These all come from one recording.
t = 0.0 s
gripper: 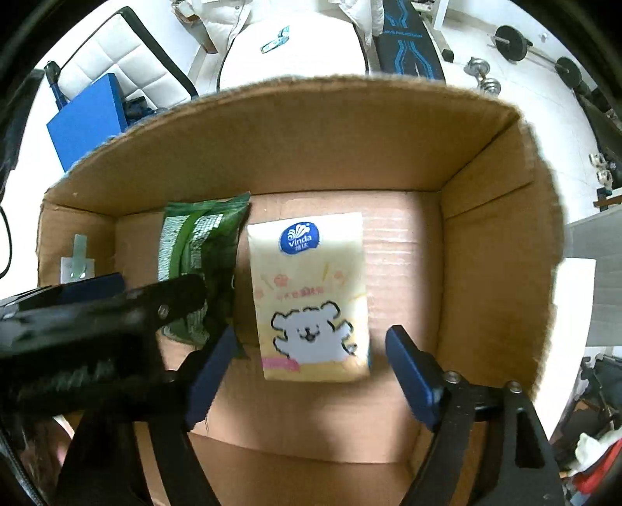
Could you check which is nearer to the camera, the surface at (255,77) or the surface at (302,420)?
The surface at (302,420).

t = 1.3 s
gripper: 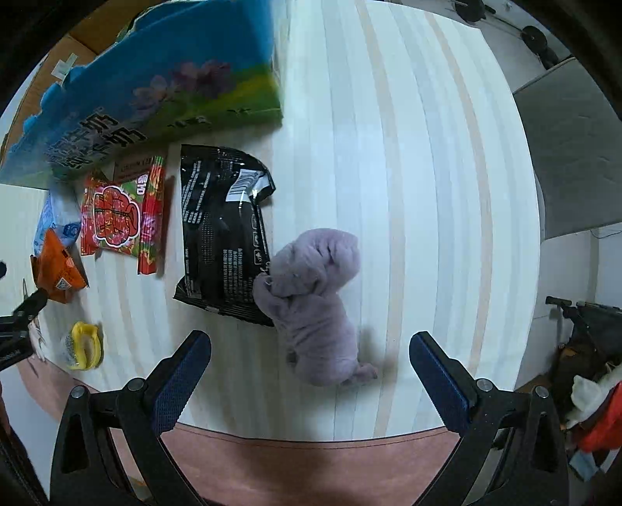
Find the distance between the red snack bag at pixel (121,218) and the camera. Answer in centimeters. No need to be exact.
Approx. 14 centimeters.

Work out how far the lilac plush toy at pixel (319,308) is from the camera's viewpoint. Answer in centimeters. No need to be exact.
Approx. 12 centimeters.

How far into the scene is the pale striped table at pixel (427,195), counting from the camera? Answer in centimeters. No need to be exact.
Approx. 15 centimeters.

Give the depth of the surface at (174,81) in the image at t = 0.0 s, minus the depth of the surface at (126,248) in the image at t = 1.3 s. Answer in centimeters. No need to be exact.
30 centimeters.

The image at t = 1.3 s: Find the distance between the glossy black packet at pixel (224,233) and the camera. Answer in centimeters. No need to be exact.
Approx. 14 centimeters.

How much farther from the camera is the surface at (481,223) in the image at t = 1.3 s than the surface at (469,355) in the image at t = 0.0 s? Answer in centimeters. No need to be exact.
4 centimeters.

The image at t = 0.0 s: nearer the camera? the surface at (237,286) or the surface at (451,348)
The surface at (451,348).

